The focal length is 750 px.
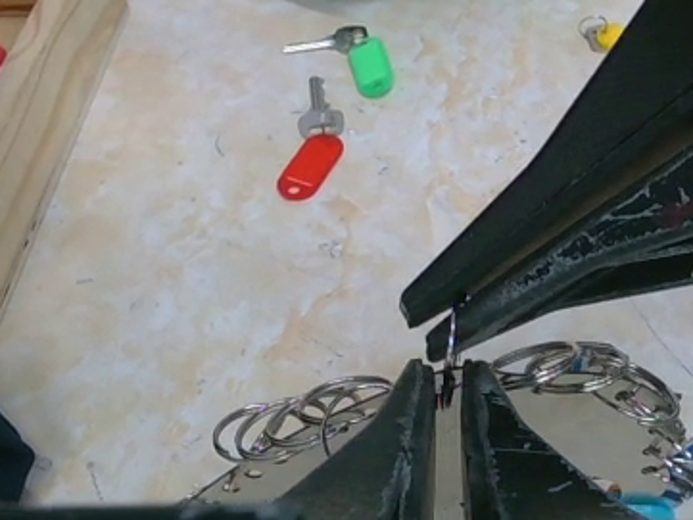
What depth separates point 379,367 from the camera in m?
0.325

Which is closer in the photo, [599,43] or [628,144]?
[628,144]

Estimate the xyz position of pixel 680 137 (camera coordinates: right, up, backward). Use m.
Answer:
(0.050, 0.019, -0.107)

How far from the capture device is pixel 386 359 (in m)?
0.327

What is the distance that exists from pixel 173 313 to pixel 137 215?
0.222 ft

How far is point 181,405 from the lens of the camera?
32.4cm

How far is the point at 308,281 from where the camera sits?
35.9cm

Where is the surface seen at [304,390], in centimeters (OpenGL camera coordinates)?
(-1.7, -5.6, -32.2)

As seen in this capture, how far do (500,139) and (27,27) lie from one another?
0.254 m

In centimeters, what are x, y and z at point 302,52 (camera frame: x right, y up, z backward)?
(-2.6, 12.6, -46.8)

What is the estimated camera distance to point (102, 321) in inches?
14.04

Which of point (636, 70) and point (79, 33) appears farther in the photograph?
point (79, 33)

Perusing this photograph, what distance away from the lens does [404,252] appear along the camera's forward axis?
36.3cm

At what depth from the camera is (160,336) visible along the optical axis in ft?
1.141

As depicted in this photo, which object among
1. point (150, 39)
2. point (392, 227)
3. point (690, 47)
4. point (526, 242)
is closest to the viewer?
point (690, 47)

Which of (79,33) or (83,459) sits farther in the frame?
(79,33)

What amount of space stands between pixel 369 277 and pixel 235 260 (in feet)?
0.217

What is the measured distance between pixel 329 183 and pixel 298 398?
0.414 feet

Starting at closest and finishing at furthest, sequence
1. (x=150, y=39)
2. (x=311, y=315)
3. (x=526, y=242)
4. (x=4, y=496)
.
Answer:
(x=526, y=242)
(x=4, y=496)
(x=311, y=315)
(x=150, y=39)

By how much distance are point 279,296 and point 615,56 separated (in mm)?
258

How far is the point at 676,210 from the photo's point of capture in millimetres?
107

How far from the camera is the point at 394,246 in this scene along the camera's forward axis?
366mm

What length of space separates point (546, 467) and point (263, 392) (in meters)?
0.244
